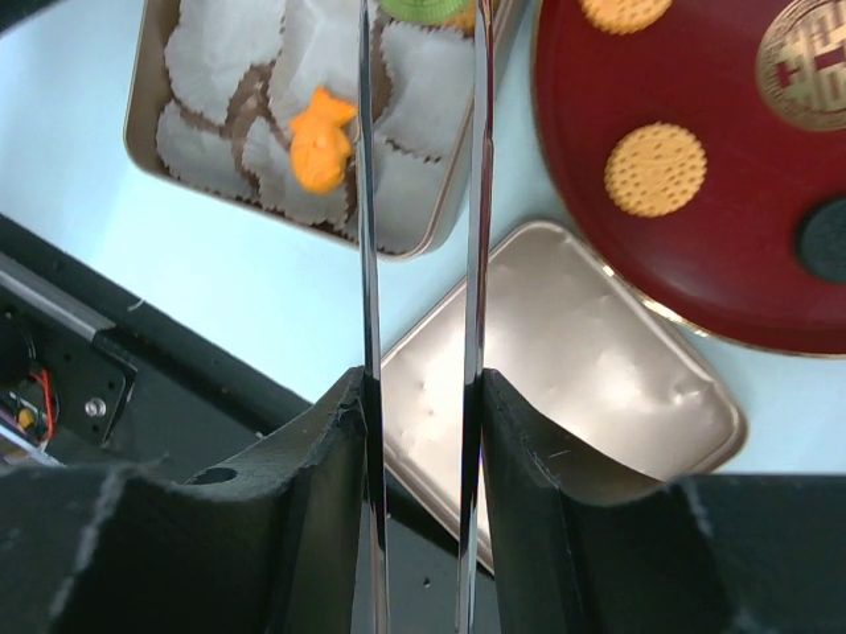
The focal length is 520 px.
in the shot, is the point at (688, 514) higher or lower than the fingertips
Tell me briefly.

In the shot, the point at (688, 514) appears lower than the fingertips.

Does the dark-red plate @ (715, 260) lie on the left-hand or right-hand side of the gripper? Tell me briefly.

I'm going with right.

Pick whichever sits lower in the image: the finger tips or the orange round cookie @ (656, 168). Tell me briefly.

In the image, the finger tips appear lower than the orange round cookie @ (656, 168).

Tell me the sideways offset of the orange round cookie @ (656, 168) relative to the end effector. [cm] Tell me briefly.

Estimate: 12.2 cm right.

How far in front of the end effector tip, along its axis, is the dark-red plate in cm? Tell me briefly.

12.3 cm forward.

